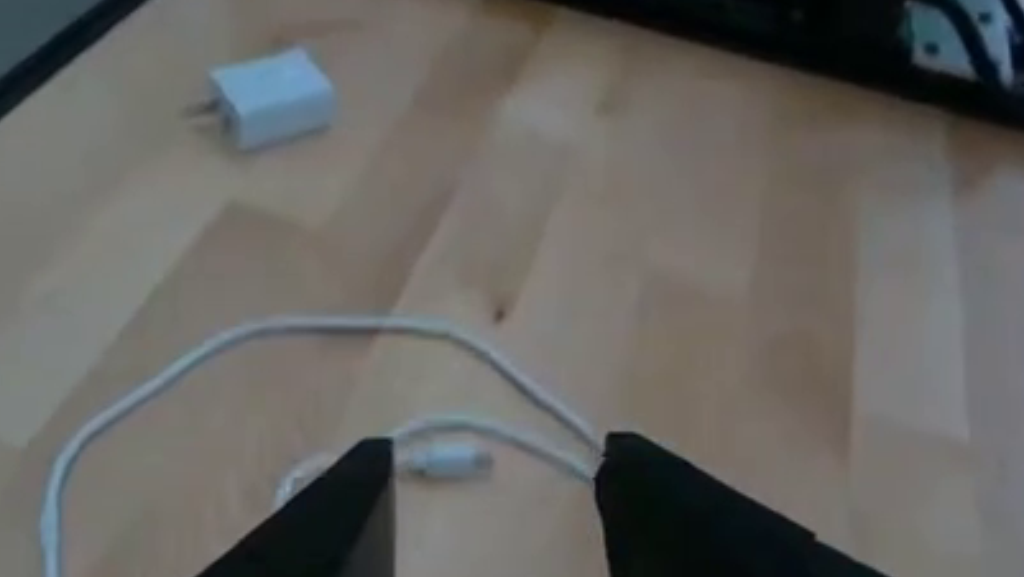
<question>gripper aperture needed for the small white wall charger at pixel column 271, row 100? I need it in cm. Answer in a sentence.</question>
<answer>The small white wall charger at pixel column 271, row 100 has a width of 5.1 centimetres.</answer>
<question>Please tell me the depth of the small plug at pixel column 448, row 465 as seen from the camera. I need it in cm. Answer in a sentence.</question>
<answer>The small plug at pixel column 448, row 465 appears at a camera distance of 26.8 centimetres.</answer>
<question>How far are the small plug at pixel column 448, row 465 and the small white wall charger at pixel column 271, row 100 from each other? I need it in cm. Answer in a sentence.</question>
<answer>A straight line from the small plug at pixel column 448, row 465 to the small white wall charger at pixel column 271, row 100 would be 18.0 centimetres long.</answer>
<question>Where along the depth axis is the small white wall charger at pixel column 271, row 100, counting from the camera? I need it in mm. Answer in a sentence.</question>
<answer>The small white wall charger at pixel column 271, row 100 lies at roughly 354 millimetres from the camera.</answer>
